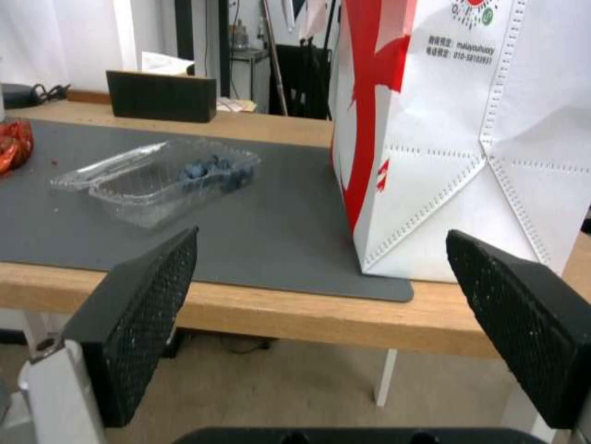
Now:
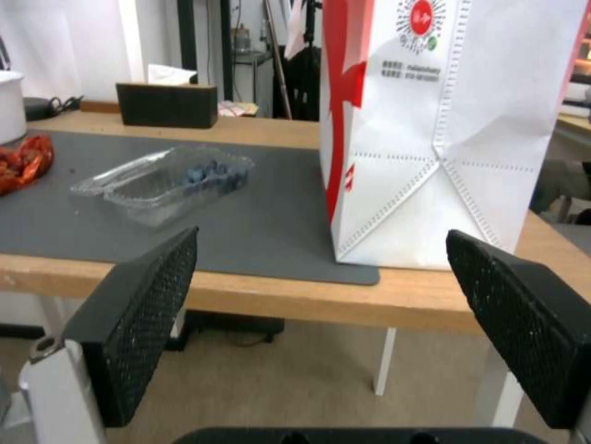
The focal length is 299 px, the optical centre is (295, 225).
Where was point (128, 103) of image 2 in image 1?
[119, 92]
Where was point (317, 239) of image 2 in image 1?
[335, 246]
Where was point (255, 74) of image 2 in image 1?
[252, 71]
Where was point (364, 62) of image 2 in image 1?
[407, 36]
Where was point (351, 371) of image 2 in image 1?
[350, 380]
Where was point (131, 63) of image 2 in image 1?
[123, 50]
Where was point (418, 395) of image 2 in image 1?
[419, 405]
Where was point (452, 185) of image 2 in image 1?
[499, 188]
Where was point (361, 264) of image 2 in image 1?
[392, 276]
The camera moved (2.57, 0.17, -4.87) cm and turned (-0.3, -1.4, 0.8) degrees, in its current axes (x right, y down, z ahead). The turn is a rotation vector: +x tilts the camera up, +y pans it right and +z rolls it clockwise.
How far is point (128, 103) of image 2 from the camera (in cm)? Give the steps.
In image 1: (119, 92)
Lens distortion: small, but non-square pixels can throw off triangulation
Depth ≈ 75.5 cm
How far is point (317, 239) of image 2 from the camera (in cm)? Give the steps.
In image 1: (335, 246)
Lens distortion: small
Without the rotation = (335, 246) rotated by (0.3, 1.4, -0.8) degrees = (343, 244)
Shift in x = 343 - 317 = 26 px
Pixels from centre = 343 - 295 = 48 px
Depth = (focal length × move right - pixels from centre × move ahead) / shift = (299 × 2.57 - 48 × (-4.87)) / 26 = (768.43 - (-233.76)) / 26 = 1002.19 / 26 = 38.5 cm
